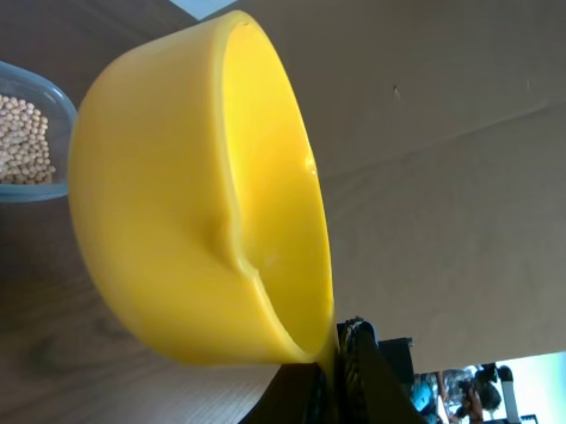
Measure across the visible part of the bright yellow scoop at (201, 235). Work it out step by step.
Physical size ≈ 6.9 cm
Edges: (165, 37), (225, 362)
Apparent size = √((225 - 165)² + (362 - 37)²) = 330 px
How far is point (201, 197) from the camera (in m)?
0.068
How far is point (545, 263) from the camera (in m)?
0.638
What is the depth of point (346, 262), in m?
0.761
